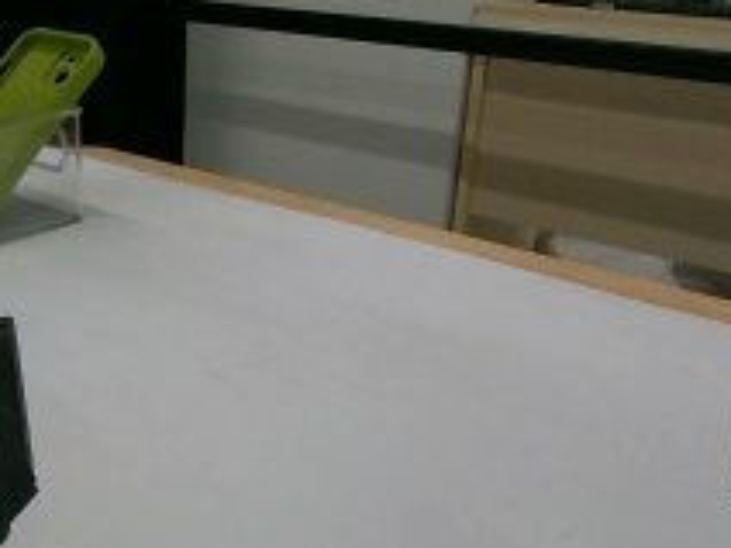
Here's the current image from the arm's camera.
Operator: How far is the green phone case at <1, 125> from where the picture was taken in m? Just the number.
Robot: 0.412
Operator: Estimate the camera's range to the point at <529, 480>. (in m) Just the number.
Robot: 0.266
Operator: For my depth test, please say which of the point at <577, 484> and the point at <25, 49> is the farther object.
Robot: point at <25, 49>
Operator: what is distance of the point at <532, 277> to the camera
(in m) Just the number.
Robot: 0.454
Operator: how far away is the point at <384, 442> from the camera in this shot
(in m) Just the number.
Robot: 0.279
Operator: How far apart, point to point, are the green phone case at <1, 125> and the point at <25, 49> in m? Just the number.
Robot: 0.112
